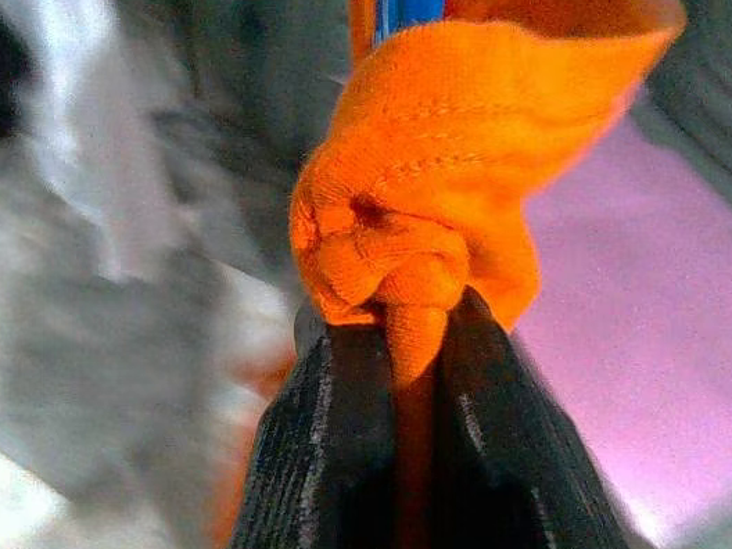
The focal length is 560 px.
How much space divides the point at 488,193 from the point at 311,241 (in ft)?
0.079

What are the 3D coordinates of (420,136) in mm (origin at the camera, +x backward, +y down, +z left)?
(-67, -16, -6)

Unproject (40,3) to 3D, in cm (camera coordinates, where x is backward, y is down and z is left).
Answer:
(-50.6, -24.8, 29.7)

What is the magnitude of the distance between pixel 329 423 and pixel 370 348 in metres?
0.013

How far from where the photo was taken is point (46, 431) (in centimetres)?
78.8

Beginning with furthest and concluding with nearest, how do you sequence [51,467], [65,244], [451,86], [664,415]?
1. [65,244]
2. [51,467]
3. [664,415]
4. [451,86]

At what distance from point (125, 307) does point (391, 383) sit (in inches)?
36.79

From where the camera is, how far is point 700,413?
47.8 centimetres

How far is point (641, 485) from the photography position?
43.3 cm

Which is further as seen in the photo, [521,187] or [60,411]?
[60,411]

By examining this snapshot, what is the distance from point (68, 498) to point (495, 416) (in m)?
0.856

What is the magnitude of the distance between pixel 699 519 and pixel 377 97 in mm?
484

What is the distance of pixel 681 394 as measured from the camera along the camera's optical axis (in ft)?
1.593

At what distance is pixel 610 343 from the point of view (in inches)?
19.77

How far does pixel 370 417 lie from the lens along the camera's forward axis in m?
0.061

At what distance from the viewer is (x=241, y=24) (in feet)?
3.200

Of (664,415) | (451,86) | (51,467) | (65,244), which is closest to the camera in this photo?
(451,86)

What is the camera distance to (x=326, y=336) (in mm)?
72

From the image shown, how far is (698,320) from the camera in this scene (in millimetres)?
540

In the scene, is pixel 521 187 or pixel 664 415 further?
pixel 664 415

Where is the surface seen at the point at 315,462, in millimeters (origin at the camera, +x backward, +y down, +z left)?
(-57, 19, 5)

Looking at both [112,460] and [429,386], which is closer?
[429,386]

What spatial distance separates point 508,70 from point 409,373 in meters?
0.038
